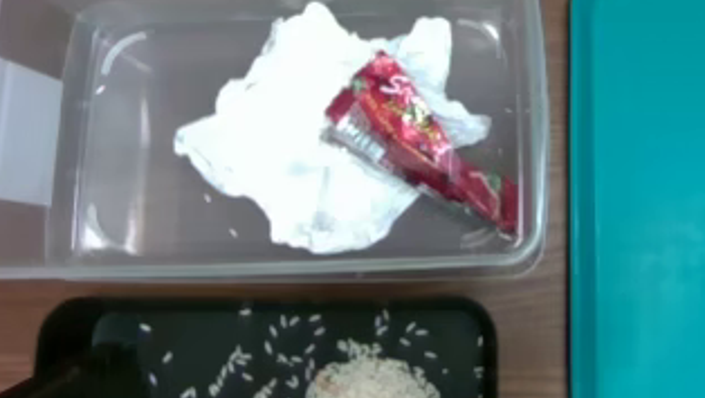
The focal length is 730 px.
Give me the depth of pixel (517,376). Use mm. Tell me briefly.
I'd say 448 millimetres.

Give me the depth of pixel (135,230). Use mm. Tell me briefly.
I'd say 513 millimetres.

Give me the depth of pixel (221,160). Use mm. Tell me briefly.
I'd say 481 millimetres.

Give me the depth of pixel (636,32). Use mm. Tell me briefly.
I'd say 453 millimetres.

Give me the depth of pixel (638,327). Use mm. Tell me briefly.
I'd say 432 millimetres.

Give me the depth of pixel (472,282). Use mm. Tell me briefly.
I'd say 460 millimetres.

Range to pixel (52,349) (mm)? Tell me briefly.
Roughly 489 millimetres.

